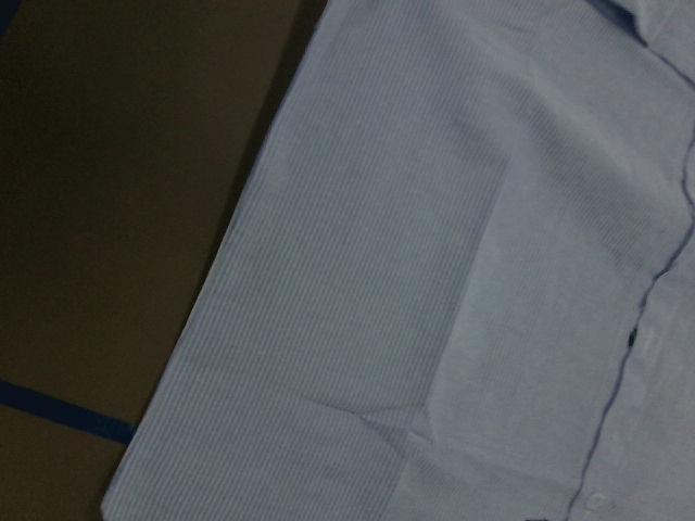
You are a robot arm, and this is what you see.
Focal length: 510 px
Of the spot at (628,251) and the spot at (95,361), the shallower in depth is the spot at (95,361).
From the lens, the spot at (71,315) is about 0.224 m away.
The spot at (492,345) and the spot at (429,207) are 0.088 m apart.
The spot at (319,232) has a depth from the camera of 0.259 m.
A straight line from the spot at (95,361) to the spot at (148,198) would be 0.078 m long.
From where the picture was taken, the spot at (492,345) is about 0.289 m away.
